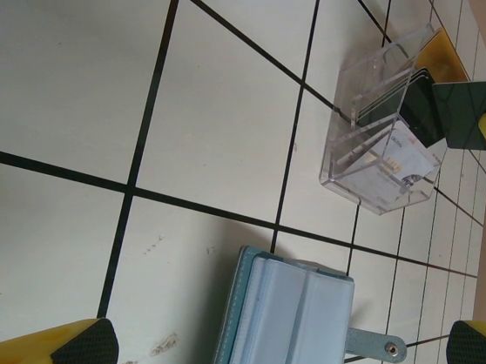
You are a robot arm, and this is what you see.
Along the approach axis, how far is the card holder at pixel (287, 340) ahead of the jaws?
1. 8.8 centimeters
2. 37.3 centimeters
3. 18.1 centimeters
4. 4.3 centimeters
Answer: 1
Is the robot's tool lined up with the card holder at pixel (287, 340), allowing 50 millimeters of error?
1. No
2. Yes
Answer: 1
